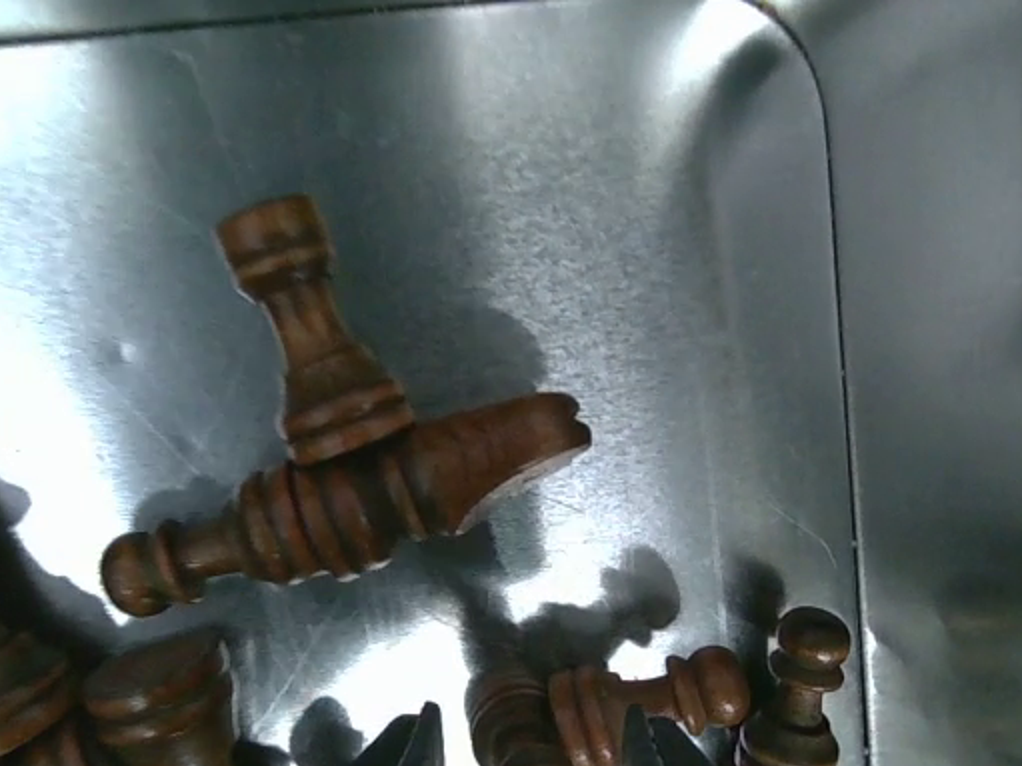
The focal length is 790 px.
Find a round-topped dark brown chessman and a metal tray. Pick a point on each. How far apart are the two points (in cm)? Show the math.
Round-topped dark brown chessman: pixel (703, 691), depth ≈ 11.2 cm
Metal tray: pixel (739, 225), depth ≈ 11.7 cm
Offset across the image ≈ 6.9 cm
Depth offset = 11.7 - 11.2 = 0.5 cm
Distance = sqrt(offset across the image^2 + depth offset^2) = sqrt(6.9^2 + 0.5^2) = 6.9 cm
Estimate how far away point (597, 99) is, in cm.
11.0
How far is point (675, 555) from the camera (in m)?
0.125
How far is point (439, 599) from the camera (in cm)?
11.9
